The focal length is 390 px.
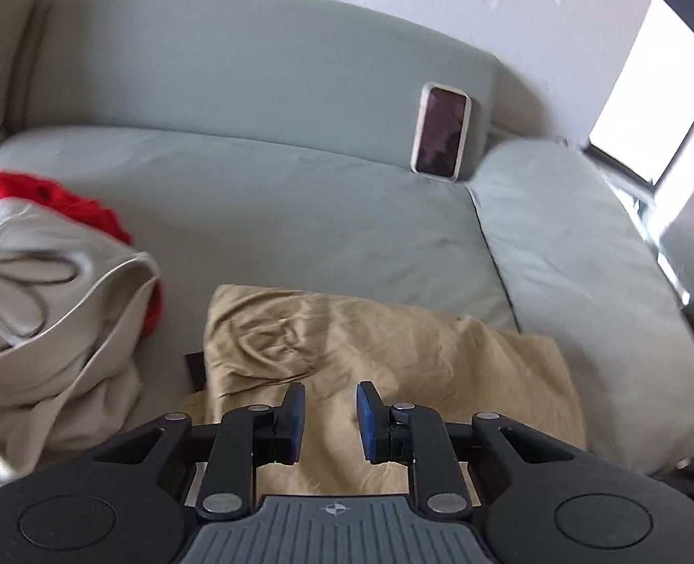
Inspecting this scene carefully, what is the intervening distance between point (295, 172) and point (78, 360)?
373 millimetres

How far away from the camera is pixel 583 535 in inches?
1.68

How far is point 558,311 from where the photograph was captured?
1.254ft

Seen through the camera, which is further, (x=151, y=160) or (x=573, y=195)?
(x=573, y=195)

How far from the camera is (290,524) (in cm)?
5.2

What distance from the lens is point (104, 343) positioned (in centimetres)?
18.4

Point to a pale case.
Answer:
[440, 130]

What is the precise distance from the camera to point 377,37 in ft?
1.655

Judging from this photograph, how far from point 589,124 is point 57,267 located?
38.89 inches

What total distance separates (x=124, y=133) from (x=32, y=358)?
0.441m

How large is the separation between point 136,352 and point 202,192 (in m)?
0.218

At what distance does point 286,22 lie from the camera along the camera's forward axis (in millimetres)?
483

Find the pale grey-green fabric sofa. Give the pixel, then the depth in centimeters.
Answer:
(239, 194), 41.2 centimeters

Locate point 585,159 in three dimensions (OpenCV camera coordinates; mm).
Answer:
(484, -254, 637)

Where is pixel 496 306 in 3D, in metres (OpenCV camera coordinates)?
(0.163, 0.026, 0.394)

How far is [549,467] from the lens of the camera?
2.49 inches

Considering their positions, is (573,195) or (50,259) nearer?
(50,259)

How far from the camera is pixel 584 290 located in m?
0.395

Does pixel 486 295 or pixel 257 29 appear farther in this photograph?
pixel 257 29
